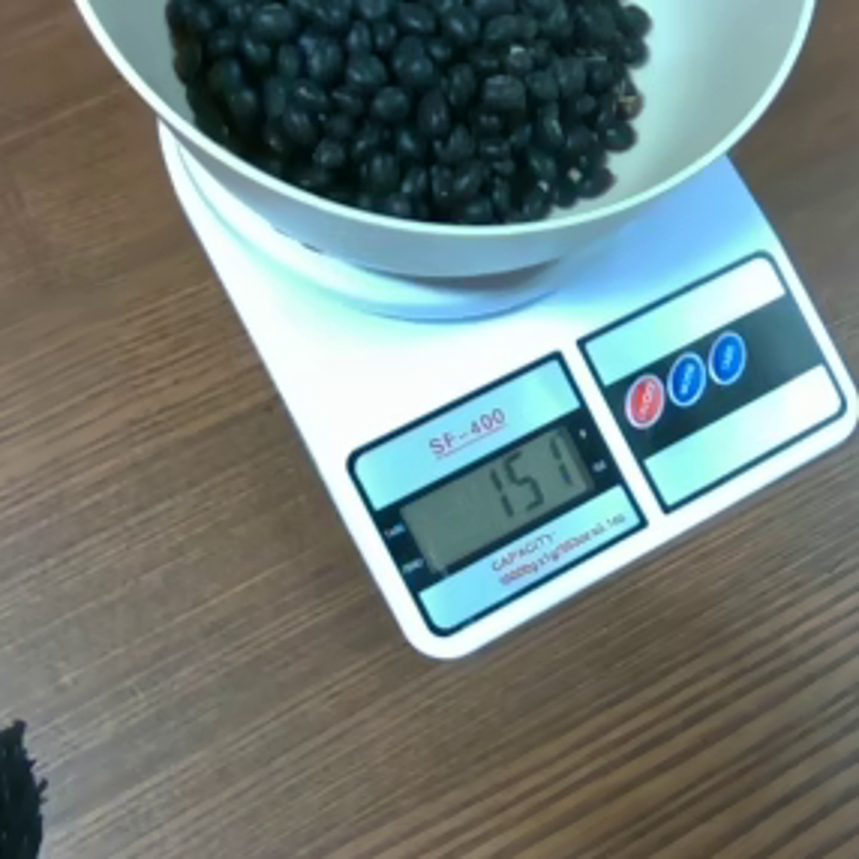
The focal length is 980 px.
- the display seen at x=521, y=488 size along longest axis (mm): 50
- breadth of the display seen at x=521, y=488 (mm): 20
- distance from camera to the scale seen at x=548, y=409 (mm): 273
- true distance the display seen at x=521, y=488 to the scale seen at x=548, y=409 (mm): 23
